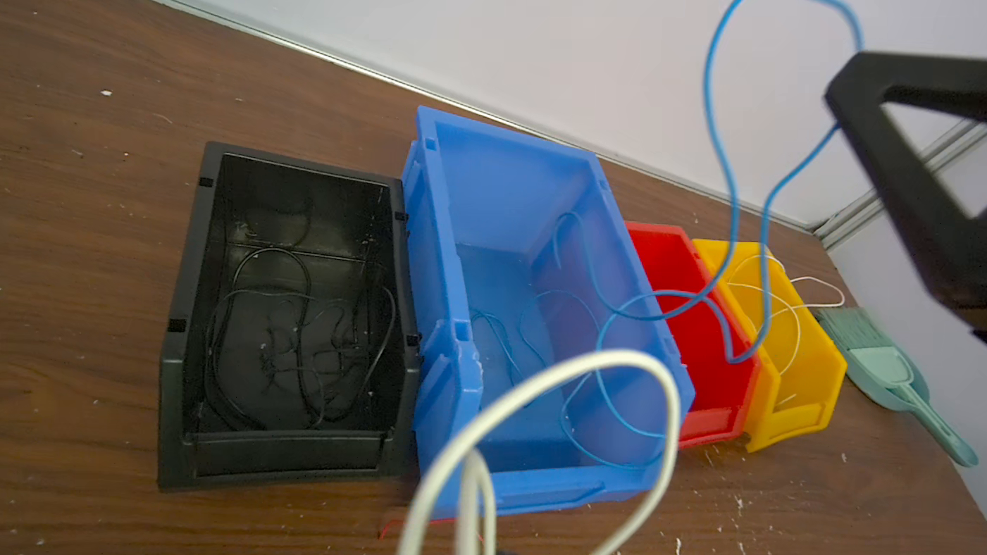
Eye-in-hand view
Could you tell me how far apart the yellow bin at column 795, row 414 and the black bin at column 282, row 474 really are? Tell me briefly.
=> 431 mm
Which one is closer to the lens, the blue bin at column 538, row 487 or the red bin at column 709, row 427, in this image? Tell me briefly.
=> The blue bin is closer.
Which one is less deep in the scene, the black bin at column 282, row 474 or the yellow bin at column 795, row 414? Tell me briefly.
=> the black bin
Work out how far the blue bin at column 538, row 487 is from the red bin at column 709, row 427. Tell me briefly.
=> Just about 195 mm.
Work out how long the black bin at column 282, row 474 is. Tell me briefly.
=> 181 mm or so.
